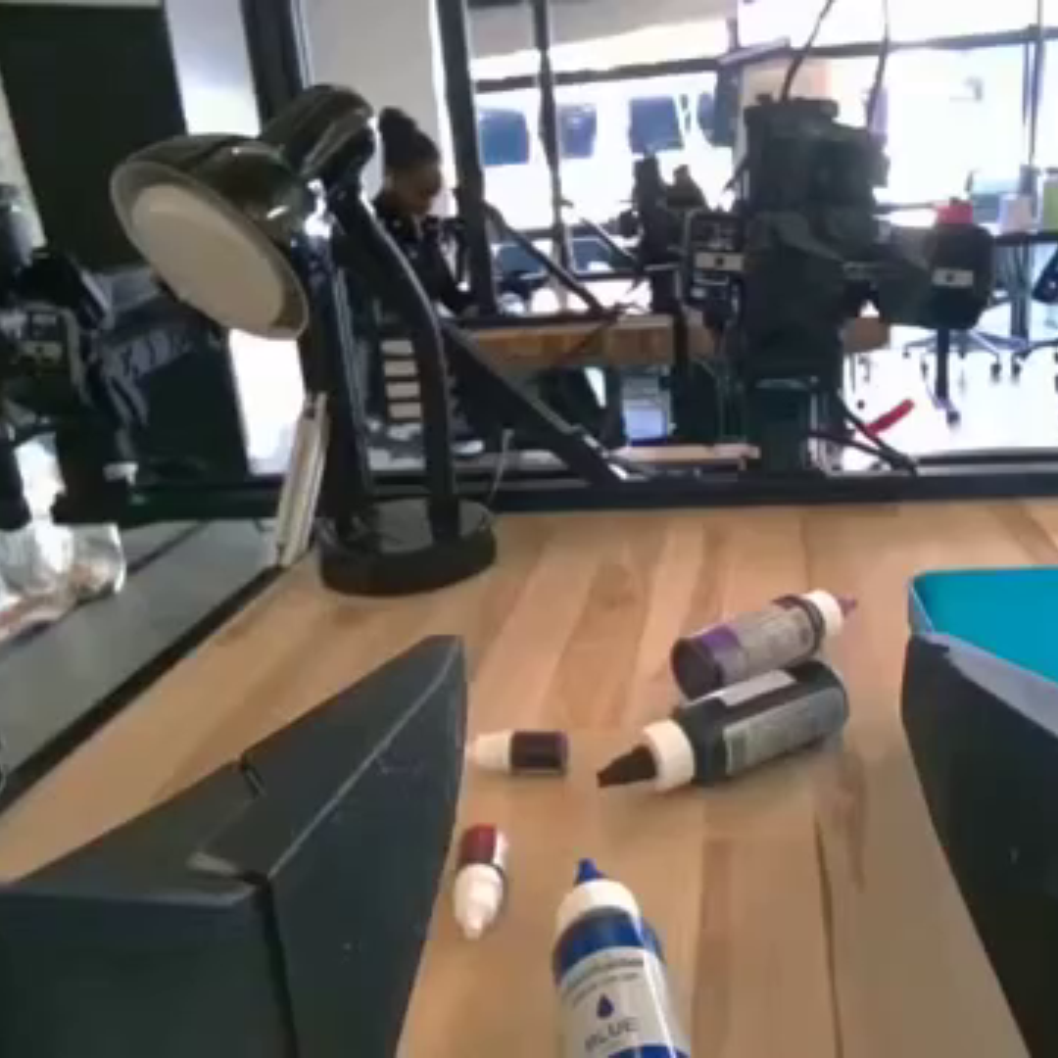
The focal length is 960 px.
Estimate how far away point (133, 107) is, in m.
3.081
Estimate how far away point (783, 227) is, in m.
0.584
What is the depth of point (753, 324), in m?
0.571
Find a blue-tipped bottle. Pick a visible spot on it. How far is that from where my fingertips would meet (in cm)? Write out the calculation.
Where the fingertips would meet: at (709, 690), depth ≈ 10.9 cm
Blue-tipped bottle: at (609, 959), depth ≈ 28.4 cm
Forward = object depth - fingertip depth = 28.4 - 10.9 = 17.5 cm
Right of the fingertips ≈ -1.2 cm
Down from the fingertips ≈ 11.0 cm
Distance = √(forward² + right² + down²) = √(17.5² + (-1.2)² + 11.0²) = 20.7 cm
